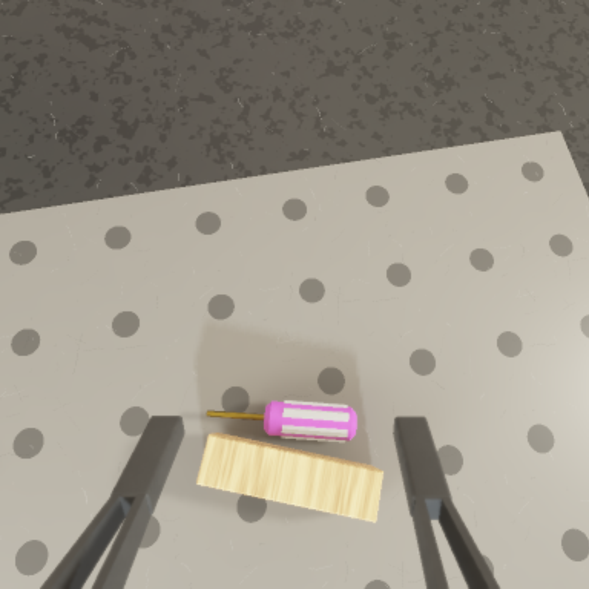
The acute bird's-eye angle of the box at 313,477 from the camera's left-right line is 12 deg.
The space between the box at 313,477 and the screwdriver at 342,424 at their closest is 5 mm.
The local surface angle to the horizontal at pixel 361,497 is 0 deg.
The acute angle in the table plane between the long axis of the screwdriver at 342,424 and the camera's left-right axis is 5 deg.
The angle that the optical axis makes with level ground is 74 deg.
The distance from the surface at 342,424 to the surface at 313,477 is 32 mm.
